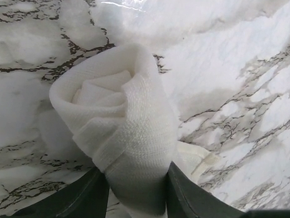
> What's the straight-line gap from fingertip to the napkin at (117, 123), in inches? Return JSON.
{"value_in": 1.9}
